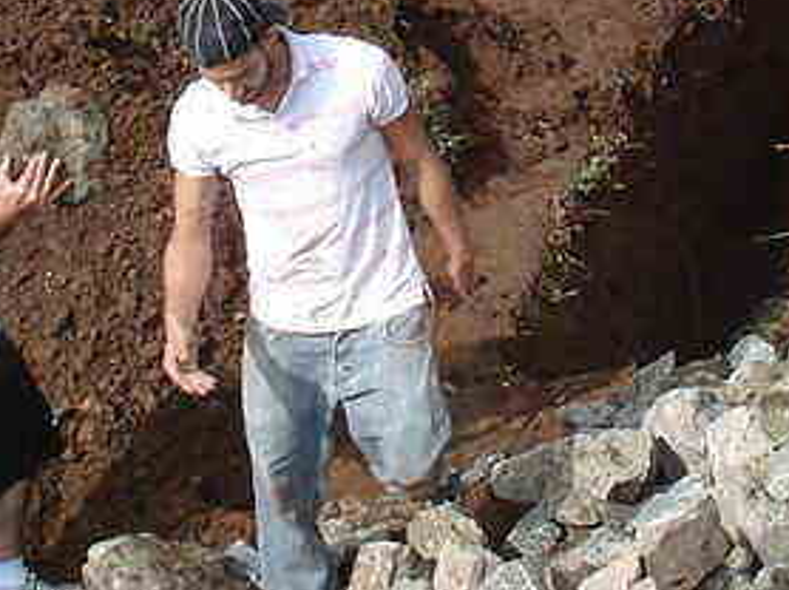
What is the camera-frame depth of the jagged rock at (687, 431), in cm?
648.0
